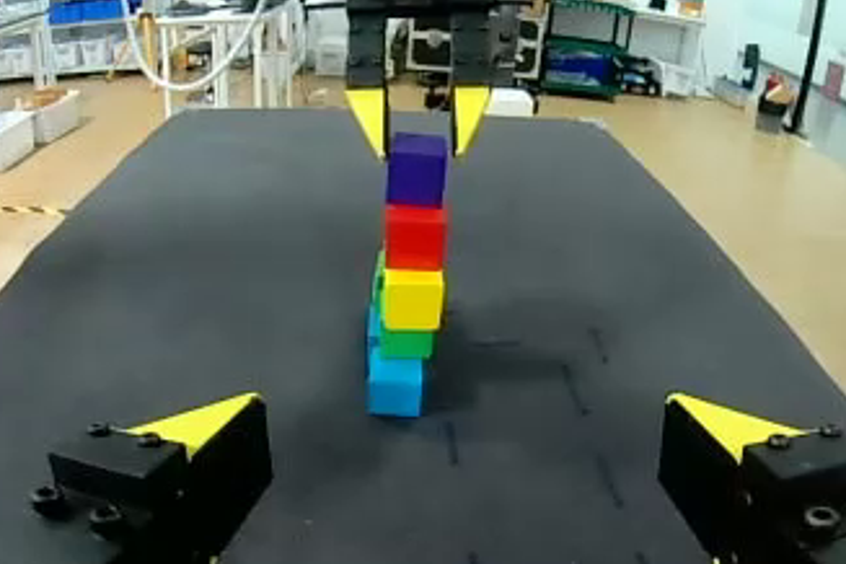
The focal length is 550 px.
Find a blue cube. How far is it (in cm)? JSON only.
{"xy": [397, 379], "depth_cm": 29.4}
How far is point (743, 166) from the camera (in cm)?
309.5
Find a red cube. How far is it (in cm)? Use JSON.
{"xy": [412, 231], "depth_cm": 27.9}
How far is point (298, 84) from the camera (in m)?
3.74
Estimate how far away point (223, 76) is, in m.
2.74
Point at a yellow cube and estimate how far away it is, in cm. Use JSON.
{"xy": [412, 293], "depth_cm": 28.0}
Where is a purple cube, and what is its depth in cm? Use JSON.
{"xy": [420, 159], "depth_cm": 27.1}
